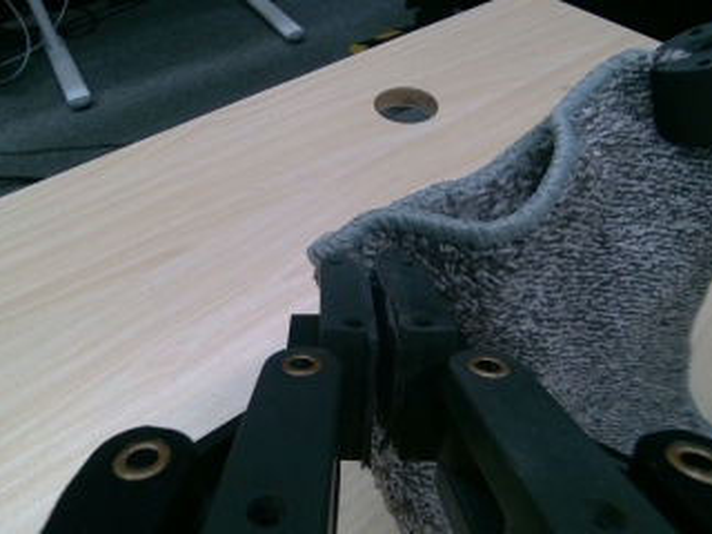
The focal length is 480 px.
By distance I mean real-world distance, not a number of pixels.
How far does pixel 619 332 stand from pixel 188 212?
0.253m

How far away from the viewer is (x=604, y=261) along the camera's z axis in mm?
130

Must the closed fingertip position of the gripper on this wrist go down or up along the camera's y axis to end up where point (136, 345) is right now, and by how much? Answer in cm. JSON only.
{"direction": "down", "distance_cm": 3.4}

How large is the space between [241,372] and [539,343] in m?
0.154

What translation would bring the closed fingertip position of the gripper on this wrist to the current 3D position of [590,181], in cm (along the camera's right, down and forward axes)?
(5.4, -2.8, 0.5)

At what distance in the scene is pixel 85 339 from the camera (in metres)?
0.248

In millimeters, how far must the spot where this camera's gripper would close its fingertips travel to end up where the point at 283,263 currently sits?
176

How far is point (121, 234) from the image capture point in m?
0.294

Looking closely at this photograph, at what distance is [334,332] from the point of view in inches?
3.15

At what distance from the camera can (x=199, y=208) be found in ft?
1.017

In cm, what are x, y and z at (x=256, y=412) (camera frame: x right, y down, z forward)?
(-1.3, 1.9, 6.3)

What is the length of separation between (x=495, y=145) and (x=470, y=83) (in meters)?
0.082

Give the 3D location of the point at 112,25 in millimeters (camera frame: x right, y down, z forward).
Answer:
(-947, -938, 1810)

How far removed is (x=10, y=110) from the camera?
145.5 centimetres

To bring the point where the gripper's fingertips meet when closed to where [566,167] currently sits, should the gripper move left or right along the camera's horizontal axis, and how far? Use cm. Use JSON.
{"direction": "right", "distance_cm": 4.2}

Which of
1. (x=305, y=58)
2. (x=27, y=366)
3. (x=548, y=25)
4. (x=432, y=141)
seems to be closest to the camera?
(x=27, y=366)

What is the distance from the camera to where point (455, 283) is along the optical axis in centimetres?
11.7

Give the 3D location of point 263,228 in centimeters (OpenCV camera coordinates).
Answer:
(-5.8, -2.4, 30.1)

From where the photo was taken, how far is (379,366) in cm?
9.0

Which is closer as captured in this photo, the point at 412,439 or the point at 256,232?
the point at 412,439

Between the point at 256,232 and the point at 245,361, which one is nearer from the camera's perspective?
the point at 245,361

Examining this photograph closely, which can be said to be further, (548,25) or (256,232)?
(548,25)

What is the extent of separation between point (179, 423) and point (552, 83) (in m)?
0.383

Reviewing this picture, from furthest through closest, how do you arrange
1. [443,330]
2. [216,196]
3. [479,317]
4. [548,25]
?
[548,25] > [216,196] > [479,317] > [443,330]

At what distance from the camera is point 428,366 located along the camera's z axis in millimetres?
80

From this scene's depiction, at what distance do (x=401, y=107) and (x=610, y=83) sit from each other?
0.293 metres

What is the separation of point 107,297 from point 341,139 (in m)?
0.194
